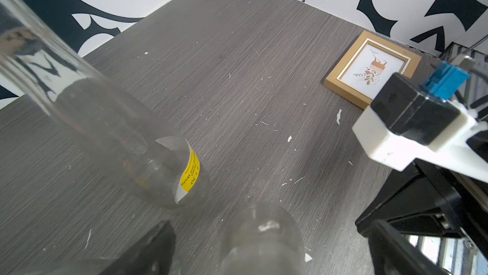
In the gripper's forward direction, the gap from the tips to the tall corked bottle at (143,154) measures 8.3 centimetres.
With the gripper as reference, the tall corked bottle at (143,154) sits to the left.
